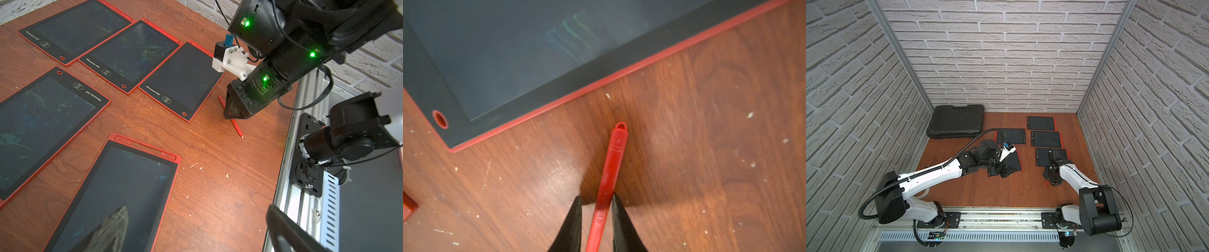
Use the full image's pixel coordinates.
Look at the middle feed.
How much do I need to move up or down, in my own frame, to center the gripper on the stylus at [615, 152]?
Answer: 0.041 metres up.
How far should the hand move laterally to line up with the stylus at [615, 152]?
Answer: 0.008 metres to the right.
